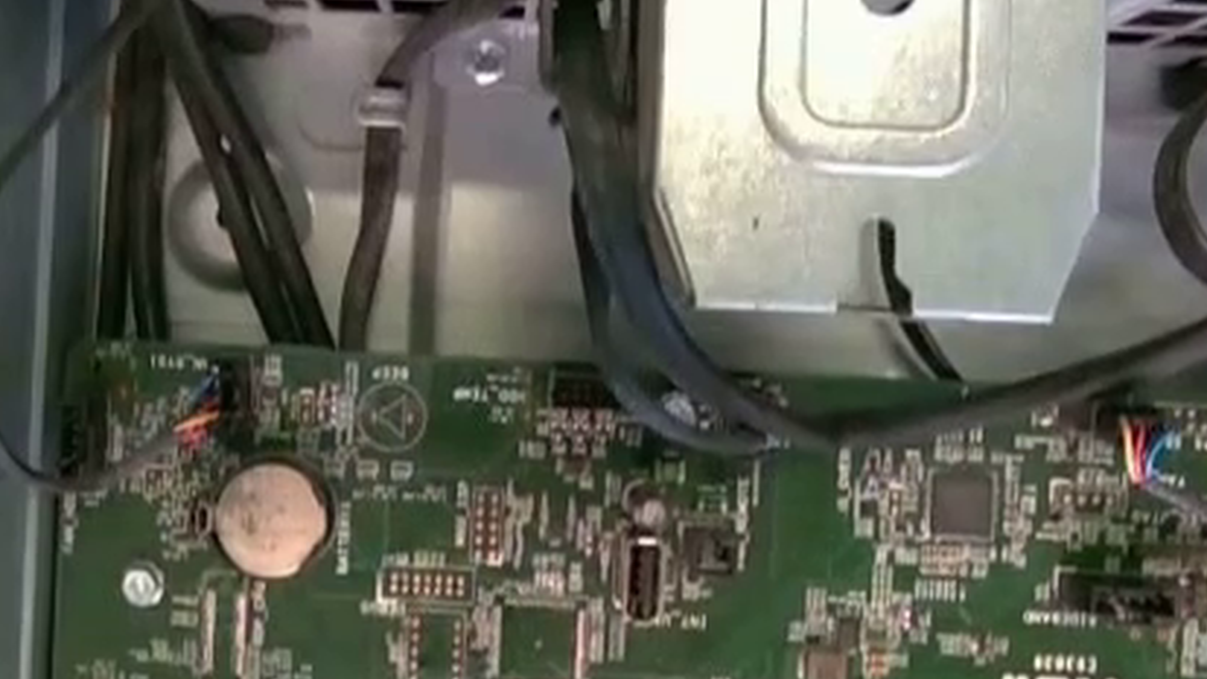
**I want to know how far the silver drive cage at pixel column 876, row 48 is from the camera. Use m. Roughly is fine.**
0.12 meters

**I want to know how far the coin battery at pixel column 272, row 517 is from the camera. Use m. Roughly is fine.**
0.20 meters

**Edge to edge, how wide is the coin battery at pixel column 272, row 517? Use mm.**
22 millimeters

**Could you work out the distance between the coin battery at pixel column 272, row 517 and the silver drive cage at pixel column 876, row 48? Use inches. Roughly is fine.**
5 inches

